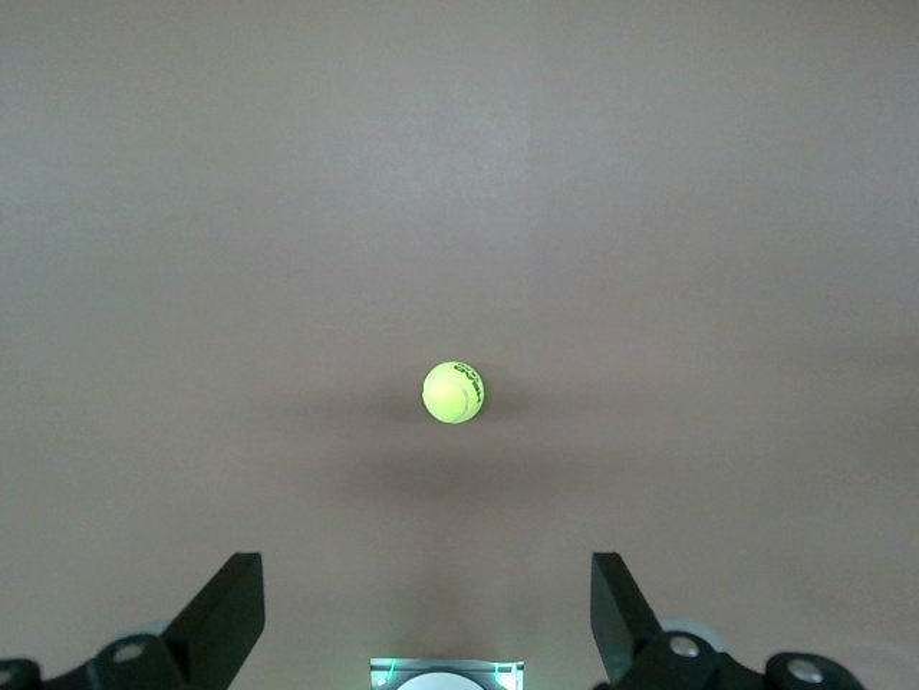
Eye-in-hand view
Operator: Fingertips to the yellow-green tennis ball: how far?
A: 28.1 centimeters
B: 62.0 centimeters
C: 41.7 centimeters
D: 92.0 centimeters
Robot: C: 41.7 centimeters
